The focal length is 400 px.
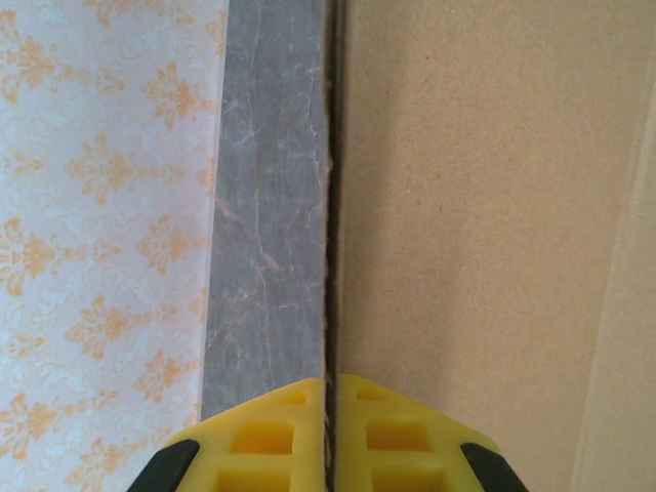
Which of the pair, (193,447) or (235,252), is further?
(235,252)

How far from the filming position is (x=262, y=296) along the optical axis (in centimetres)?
37.6

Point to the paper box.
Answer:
[481, 236]

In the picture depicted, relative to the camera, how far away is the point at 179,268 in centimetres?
42.0

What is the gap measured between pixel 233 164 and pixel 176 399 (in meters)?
0.271

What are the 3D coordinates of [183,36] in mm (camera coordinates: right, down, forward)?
(-129, -196, 372)

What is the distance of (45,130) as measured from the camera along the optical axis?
0.301 meters

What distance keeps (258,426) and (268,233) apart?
0.982 feet

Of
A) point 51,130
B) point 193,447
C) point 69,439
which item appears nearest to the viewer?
point 193,447

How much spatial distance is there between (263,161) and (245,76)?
0.081 metres

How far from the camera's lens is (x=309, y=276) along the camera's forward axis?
0.342m

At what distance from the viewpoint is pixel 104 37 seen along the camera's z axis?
1.046 ft

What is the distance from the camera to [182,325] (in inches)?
17.21

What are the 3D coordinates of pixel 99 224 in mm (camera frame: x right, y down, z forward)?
(-193, -19, 346)

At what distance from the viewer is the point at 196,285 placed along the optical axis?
440 millimetres

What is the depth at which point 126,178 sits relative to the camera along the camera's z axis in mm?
357

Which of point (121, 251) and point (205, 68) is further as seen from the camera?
point (205, 68)

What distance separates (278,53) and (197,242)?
206mm
